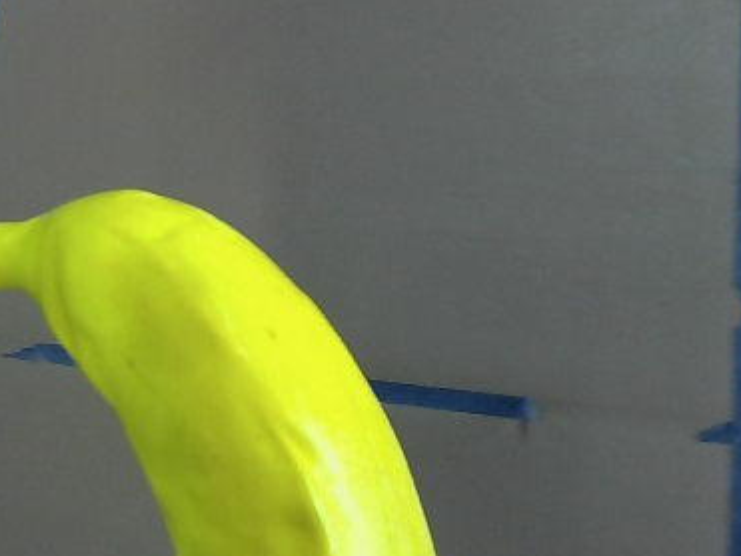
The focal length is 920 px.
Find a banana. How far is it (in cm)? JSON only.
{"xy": [258, 433], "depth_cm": 13.2}
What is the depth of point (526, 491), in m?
0.407
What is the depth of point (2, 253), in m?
0.182
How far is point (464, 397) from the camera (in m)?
0.422
